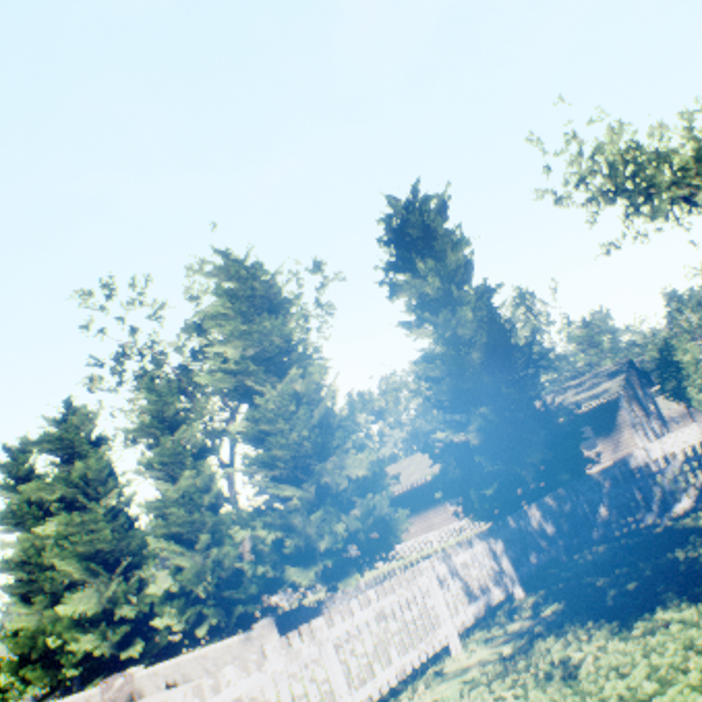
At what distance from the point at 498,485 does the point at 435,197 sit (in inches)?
360

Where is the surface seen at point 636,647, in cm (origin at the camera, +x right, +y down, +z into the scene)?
(297, 307, 645)

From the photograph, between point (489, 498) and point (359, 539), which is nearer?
point (489, 498)

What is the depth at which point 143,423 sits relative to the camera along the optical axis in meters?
26.3

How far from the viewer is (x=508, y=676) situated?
7.51 meters

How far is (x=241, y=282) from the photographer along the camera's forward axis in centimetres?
2378

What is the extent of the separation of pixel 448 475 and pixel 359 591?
4.43 meters

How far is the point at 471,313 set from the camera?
19386 millimetres

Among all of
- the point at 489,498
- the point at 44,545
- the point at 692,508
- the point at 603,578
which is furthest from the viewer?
the point at 44,545

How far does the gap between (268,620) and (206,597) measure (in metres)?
5.44

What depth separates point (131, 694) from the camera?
23118 mm

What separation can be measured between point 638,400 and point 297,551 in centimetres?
2794

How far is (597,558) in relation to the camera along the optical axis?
1291cm

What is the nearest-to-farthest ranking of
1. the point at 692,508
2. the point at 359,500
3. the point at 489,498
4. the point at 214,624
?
1. the point at 692,508
2. the point at 489,498
3. the point at 359,500
4. the point at 214,624

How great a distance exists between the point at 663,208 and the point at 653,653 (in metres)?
30.3

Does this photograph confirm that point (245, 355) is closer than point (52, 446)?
Yes

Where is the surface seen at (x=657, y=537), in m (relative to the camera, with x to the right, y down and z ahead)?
(5.94, 3.62, 12.07)

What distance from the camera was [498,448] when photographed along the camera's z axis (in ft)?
62.8

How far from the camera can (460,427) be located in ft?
65.9

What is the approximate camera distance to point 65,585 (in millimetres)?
30814

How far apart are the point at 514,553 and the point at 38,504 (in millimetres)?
26015

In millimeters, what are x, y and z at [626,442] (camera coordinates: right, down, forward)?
(15860, 5276, 36194)
